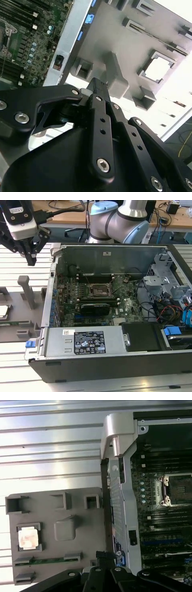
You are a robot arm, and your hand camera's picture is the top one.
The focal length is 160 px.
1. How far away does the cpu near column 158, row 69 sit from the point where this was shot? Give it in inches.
The camera is 14.0 in from the cpu near column 158, row 69.
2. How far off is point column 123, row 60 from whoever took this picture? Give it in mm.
Point column 123, row 60 sits about 359 mm away.
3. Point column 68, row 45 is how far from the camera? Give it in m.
It's roughly 0.178 m from the lens.
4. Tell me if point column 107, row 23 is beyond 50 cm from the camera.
No.
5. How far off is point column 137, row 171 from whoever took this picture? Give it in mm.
Roughly 72 mm from the viewpoint.
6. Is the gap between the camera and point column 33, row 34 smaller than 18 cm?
No.
